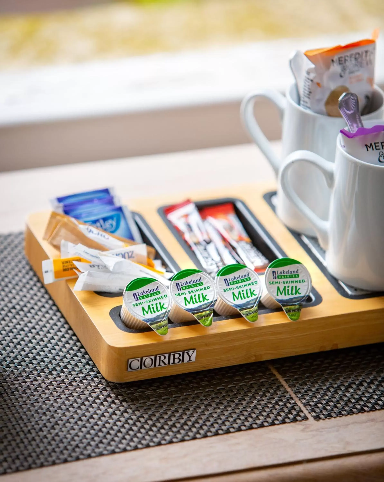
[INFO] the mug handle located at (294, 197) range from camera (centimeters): 75
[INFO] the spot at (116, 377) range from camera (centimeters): 68
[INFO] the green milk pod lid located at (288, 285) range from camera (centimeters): 71
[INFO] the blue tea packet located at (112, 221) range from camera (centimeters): 79
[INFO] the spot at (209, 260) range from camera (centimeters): 78
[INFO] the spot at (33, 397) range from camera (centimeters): 67
